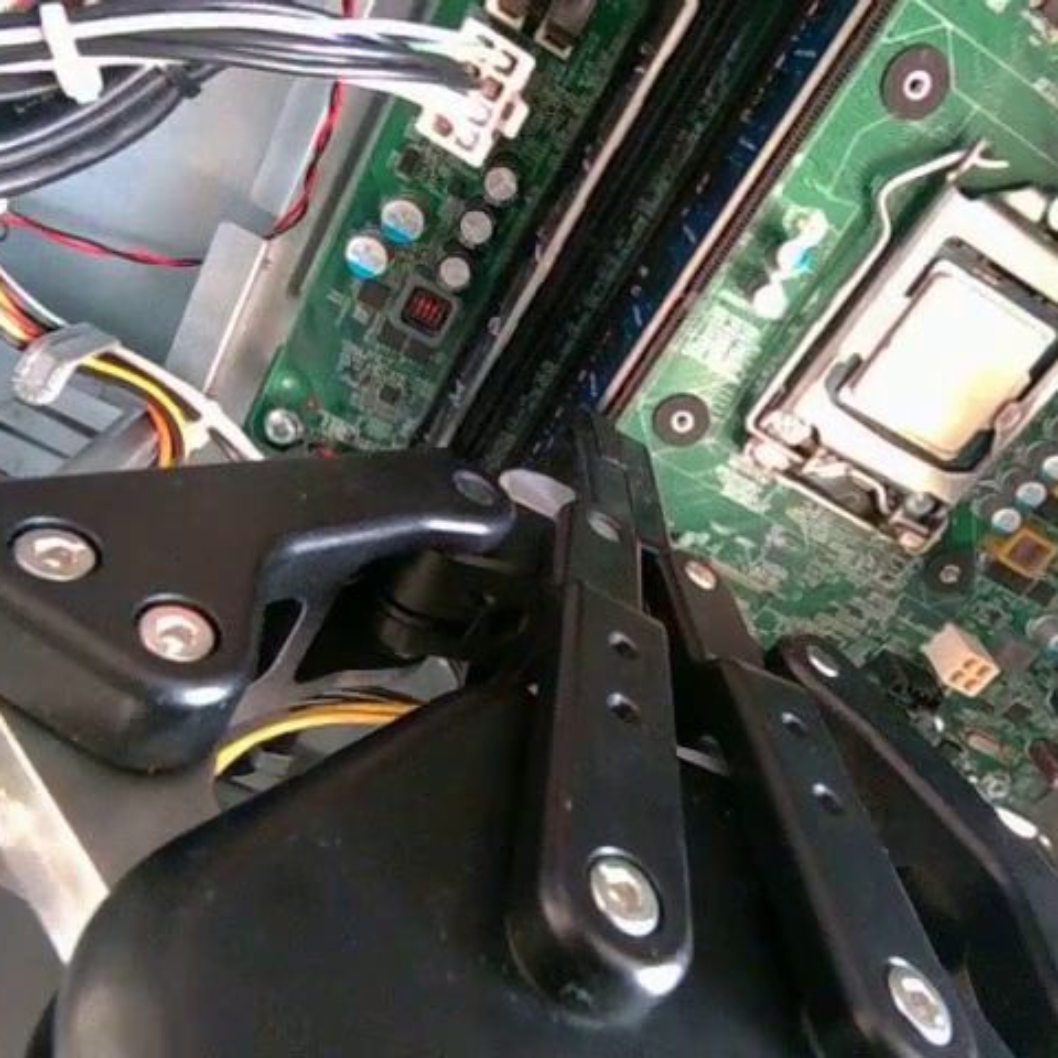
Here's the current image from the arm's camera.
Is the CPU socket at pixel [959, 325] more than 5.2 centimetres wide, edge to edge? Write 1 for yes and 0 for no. 1
